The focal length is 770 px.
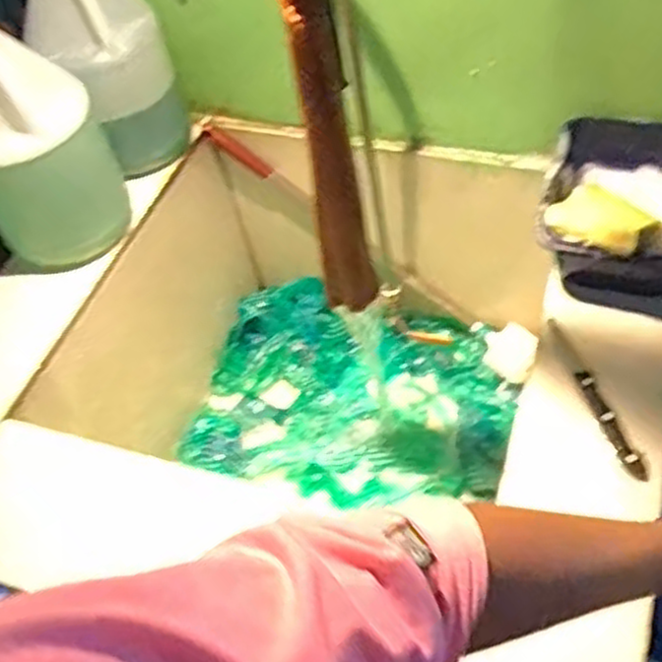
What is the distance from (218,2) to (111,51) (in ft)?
0.478

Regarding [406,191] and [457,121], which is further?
[406,191]

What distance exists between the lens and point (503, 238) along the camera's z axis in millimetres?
1083

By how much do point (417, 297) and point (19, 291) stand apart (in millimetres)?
549

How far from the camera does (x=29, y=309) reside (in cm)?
91.6

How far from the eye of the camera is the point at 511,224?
3.478 ft

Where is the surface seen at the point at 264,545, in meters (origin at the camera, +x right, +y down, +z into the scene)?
(-0.029, 0.095, 0.350)

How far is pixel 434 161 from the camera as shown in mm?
973

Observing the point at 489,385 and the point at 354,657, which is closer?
the point at 354,657

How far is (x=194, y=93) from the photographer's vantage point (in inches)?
41.10

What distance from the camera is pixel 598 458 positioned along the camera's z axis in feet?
2.276

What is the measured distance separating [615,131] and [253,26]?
0.478 meters

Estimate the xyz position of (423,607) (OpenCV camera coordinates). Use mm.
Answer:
(41, 121, 342)

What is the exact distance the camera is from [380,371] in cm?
119.4

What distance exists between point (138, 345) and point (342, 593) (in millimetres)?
919

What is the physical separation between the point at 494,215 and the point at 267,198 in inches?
13.26

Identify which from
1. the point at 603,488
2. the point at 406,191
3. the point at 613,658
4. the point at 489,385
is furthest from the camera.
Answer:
the point at 489,385

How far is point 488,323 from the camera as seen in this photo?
1.182 m

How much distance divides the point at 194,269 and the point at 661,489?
29.17 inches

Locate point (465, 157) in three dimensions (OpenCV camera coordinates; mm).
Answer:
(173, -224, 970)

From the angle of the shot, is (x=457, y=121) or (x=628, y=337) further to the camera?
(x=457, y=121)

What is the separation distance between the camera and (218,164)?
105.7 centimetres

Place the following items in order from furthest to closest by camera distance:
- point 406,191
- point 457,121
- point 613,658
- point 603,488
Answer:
1. point 406,191
2. point 457,121
3. point 603,488
4. point 613,658
